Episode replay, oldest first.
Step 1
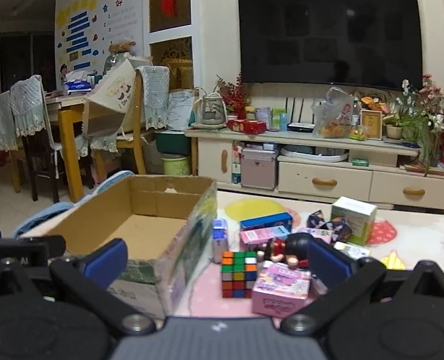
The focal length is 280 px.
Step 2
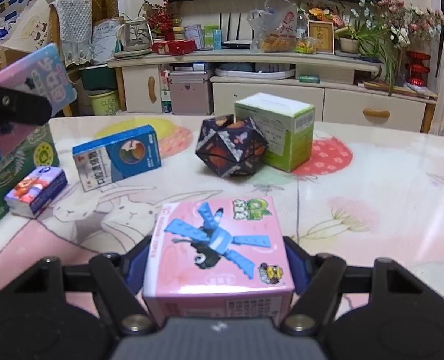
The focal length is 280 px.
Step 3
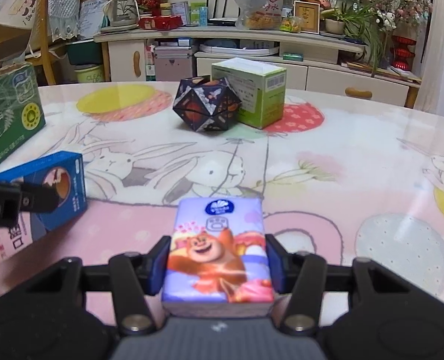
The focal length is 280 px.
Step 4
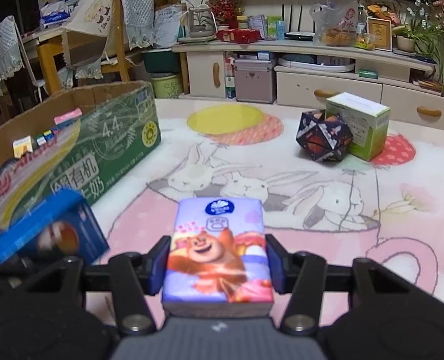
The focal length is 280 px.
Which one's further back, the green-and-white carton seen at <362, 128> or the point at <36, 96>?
The point at <36, 96>.

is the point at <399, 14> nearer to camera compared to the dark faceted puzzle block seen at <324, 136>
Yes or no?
No.

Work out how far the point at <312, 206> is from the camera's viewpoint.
1 foot.

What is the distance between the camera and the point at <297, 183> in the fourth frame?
1 foot.

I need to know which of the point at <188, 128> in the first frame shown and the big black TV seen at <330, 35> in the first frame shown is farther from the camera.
The point at <188, 128> in the first frame shown.

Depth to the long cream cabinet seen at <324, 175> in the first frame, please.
5 feet.

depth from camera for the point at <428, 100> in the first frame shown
4 feet.

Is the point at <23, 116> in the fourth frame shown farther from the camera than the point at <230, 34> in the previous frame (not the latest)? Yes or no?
No.

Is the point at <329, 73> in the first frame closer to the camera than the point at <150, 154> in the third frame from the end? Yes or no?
No.

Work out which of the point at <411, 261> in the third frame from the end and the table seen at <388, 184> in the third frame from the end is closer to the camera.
The point at <411, 261> in the third frame from the end.

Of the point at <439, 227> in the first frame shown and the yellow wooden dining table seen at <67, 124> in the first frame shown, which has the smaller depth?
The point at <439, 227> in the first frame shown.

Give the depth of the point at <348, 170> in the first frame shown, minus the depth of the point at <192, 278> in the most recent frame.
4 feet.

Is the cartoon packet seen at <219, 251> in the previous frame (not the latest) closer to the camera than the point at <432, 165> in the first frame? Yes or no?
Yes.

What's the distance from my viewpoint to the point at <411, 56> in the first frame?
4 feet.

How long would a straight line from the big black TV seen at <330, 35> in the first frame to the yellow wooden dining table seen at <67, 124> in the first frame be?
6 feet.

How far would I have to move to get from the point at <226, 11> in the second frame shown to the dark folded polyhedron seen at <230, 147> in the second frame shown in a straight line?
4 feet.

